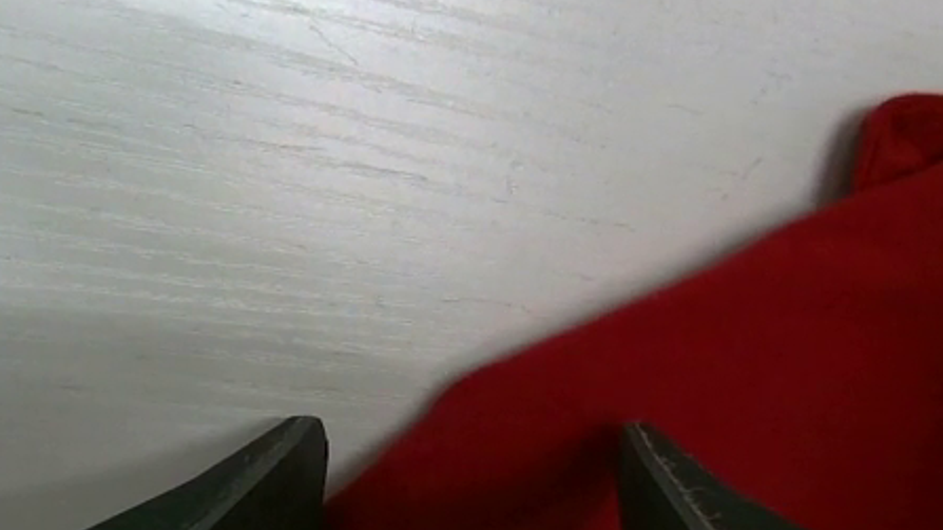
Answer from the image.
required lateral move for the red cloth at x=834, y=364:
Right
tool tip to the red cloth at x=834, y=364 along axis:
4.0 centimetres
